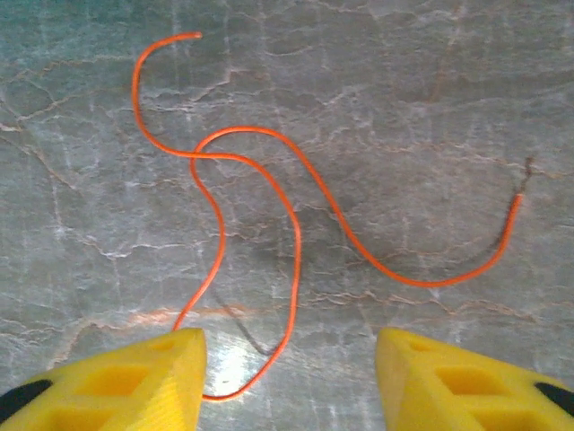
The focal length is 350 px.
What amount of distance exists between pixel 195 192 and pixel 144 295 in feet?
0.16

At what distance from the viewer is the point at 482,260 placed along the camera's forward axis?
0.13m

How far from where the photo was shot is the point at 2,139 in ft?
0.49

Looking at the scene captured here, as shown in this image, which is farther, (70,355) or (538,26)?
(70,355)

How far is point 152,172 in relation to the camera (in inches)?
5.67

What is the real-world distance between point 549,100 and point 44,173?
0.665 feet

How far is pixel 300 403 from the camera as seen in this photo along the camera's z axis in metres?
0.14

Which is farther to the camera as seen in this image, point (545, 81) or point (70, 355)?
point (70, 355)

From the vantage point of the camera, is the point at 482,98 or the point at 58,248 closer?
the point at 482,98

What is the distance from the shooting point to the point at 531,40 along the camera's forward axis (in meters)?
0.12

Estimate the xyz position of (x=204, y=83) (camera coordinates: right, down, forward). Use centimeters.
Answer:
(-3.4, -5.2, 13.9)

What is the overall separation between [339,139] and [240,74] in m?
0.05

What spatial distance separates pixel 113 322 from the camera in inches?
5.94

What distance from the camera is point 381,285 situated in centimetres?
13.8

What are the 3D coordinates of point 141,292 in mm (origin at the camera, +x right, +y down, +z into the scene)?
(-64, 34, 148)

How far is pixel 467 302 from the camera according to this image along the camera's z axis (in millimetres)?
134

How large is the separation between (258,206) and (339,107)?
0.05 m

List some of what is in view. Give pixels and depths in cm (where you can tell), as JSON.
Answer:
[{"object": "grey desk", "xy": [448, 108], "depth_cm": 13.0}, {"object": "orange cable", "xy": [297, 259]}]
